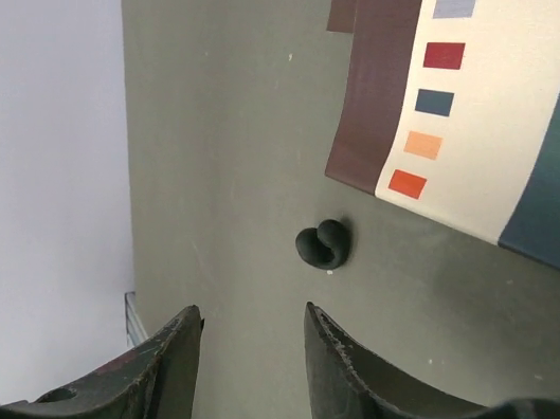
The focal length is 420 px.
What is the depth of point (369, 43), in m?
0.15
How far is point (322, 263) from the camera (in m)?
0.19
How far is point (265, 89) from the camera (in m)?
0.22
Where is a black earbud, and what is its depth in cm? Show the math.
Location: (323, 246)
Opposite edges: (301, 256), (351, 235)
Span in pixels = √((351 − 301)² + (256 − 235)²) = 54 px
Real span ≈ 2.5 cm
Distance from the camera = focal length × real span ÷ span in pixels = 420 × 2.5 ÷ 54 = 19.4 cm
